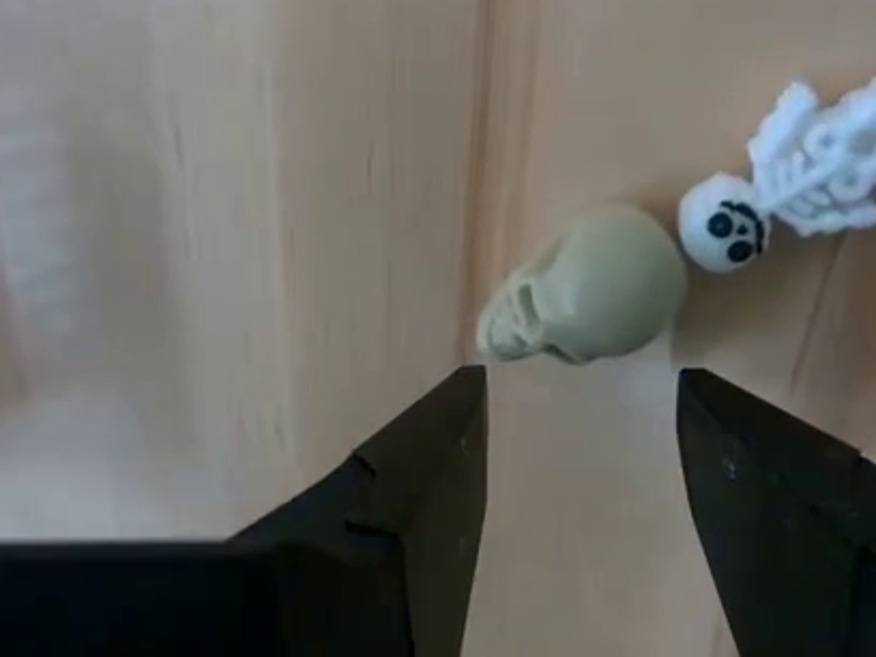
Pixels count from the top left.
**the small beige-grey skull how wide**
Around 1.9 cm

**If you measured the small beige-grey skull with a tape, what would you get along its longest side?**
Around 2.8 cm

**Need depth of the white skeleton from the camera.**
Around 9.0 cm

**How far back from the lens is the small beige-grey skull?**
Around 9.5 cm

